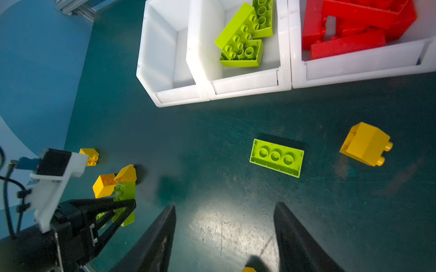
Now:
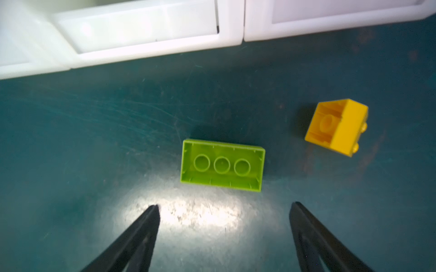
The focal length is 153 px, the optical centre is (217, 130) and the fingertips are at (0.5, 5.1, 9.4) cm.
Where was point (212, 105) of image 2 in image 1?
[273, 122]
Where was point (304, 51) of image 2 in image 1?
[340, 92]
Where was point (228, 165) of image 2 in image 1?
[279, 157]
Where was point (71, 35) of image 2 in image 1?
[215, 88]
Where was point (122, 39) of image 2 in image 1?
[234, 89]
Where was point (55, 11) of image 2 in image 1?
[213, 80]
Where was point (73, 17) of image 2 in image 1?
[218, 81]
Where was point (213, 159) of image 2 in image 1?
[270, 152]
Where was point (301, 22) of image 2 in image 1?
[326, 78]
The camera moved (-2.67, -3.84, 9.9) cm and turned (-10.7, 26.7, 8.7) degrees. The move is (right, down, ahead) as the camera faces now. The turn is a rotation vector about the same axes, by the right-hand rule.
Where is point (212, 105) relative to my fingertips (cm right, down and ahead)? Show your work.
Match in image 1: (273, 122)
Lens distortion: small
Corrected for the turn = (273, 122) rotated by (10.7, -26.7, -8.7) degrees = (196, 91)
Disparity in x = 196 − 212 = -16 px
Pixels from centre = 196 − 217 = -21 px
Depth = (focal length × move right − pixels from centre × move ahead) / disparity = (153 × (-2.67) − (-21) × 9.9) / (-16) = (-408.51 − (-207.9)) / (-16) = -200.61 / (-16) = 12.5 cm
Right of the camera = (x − centre x) × depth / focal length = (212 − 217) × 12.5 / 153 = -0.4 cm
Down from the camera = (y − centre y) × depth / focal length = (105 − 130) × 12.5 / 153 = -2.0 cm
Offset = (right, down, depth) − fingertips = (-0.4, -2.0, 12.5) − (0.5, 5.1, 9.4) = (-0.9, -7.1, 3.1) cm
Between the fingers? no
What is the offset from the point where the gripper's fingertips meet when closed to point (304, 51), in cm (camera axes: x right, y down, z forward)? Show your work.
Match in image 1: (340, 92)
Lens distortion: small
Corrected for the turn = (340, 92) rotated by (10.7, -26.7, -8.7) degrees = (246, 60)
Disparity in x = 246 − 304 = -58 px
Pixels from centre = 246 − 217 = 29 px
Depth = (focal length × move right − pixels from centre × move ahead) / disparity = (153 × (-2.67) − 29 × 9.9) / (-58) = (-408.51 − 287.1) / (-58) = -695.61 / (-58) = 12.0 cm
Right of the camera ≈ 6.8 cm
Down from the camera ≈ -5.8 cm
Offset = (right, down, depth) − fingertips = (6.8, -5.8, 12.0) − (0.5, 5.1, 9.4) = (6.3, -10.9, 2.6) cm
Between the fingers? no
